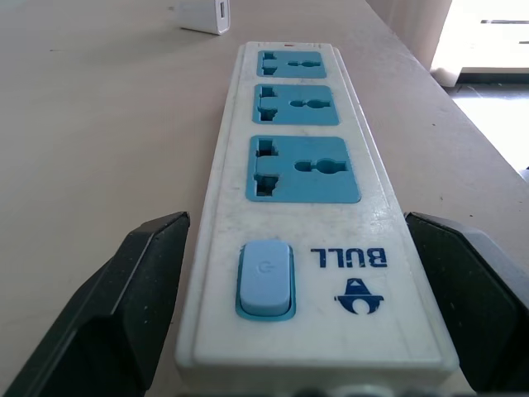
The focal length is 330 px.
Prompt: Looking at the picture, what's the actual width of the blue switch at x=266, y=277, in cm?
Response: Just about 1.2 cm.

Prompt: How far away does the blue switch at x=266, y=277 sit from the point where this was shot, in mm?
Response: 71 mm or so.

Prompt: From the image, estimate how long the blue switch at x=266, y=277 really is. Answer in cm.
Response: It's 1.9 cm long.

